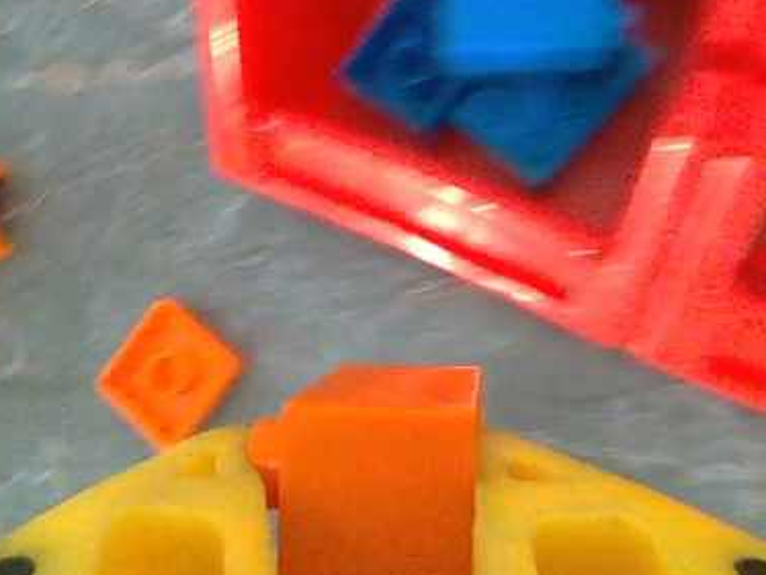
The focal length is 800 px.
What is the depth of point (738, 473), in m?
0.202
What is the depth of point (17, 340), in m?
0.263
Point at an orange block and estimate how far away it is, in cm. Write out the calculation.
Location: (379, 438)
Edge pixels: (279, 517), (472, 517)
Size in the image = 472 - 279 = 193 px
Actual size ≈ 1.7 cm
Distance from the camera = focal length * actual size / size in the image = 800 * 1.7 / 193 = 7.0 cm
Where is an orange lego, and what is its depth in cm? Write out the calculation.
Location: (171, 373)
Edge pixels: (129, 421), (206, 328)
Size in the image = sqrt((206 - 129)^2 + (421 - 328)^2) = 121 px
Actual size ≈ 3.5 cm
Distance from the camera = focal length * actual size / size in the image = 800 * 3.5 / 121 = 23.1 cm
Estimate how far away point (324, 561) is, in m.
0.067
